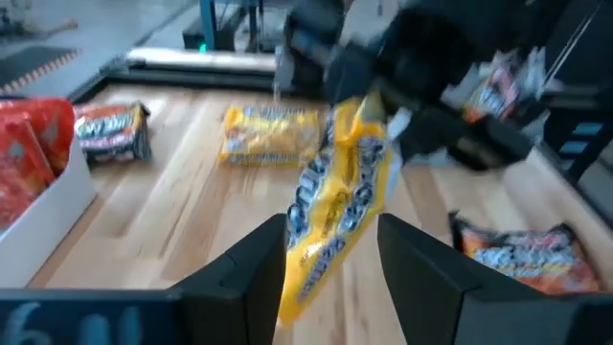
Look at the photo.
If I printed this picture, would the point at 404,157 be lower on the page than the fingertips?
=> No.
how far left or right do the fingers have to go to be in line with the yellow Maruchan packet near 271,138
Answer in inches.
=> Left by 2.4 in.
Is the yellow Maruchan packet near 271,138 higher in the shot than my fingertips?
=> Yes.
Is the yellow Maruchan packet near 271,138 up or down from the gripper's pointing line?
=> Down.
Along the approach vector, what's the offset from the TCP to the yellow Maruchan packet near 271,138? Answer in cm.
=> About 30.8 cm.
